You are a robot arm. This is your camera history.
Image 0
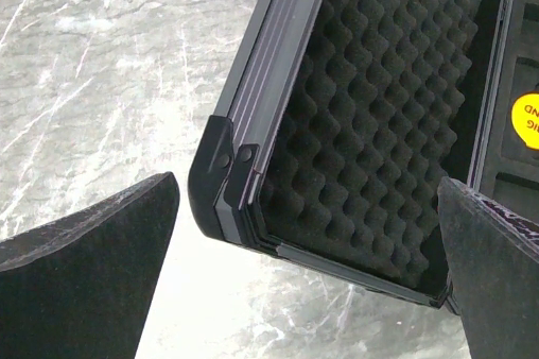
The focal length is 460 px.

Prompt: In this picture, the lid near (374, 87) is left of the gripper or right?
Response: Should be right.

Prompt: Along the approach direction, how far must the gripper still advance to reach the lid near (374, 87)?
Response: Something like 11.4 centimeters.

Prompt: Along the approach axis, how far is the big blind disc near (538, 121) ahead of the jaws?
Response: 16.8 centimeters more.

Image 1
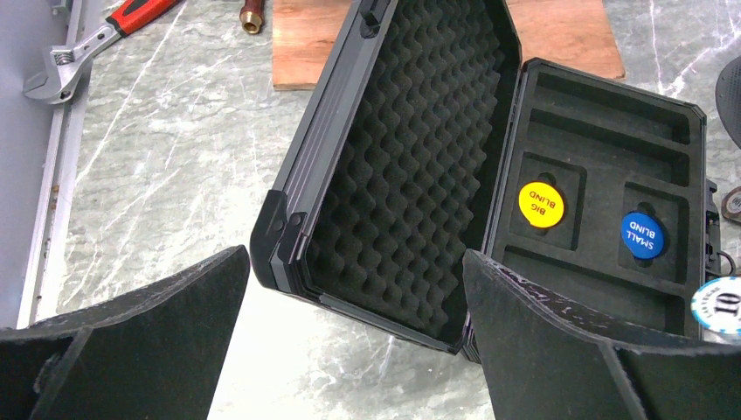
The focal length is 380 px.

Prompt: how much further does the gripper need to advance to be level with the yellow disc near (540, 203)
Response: About 16.9 centimeters.

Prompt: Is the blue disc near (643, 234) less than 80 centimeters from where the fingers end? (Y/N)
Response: Y

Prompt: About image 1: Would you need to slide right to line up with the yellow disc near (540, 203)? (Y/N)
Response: Y

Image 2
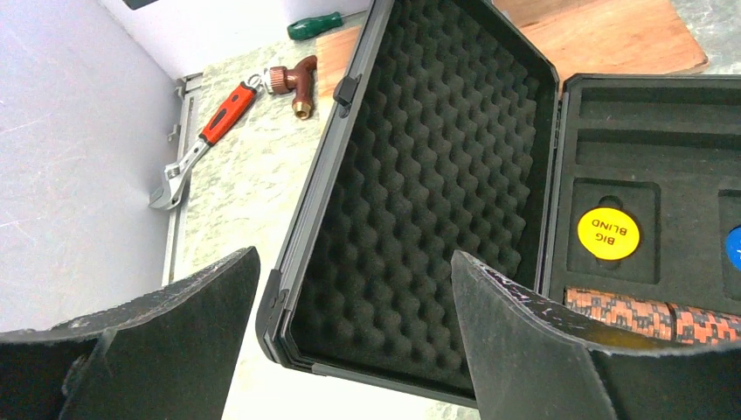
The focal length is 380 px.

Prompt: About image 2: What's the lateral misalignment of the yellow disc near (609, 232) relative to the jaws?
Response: Probably 21.7 centimeters right.

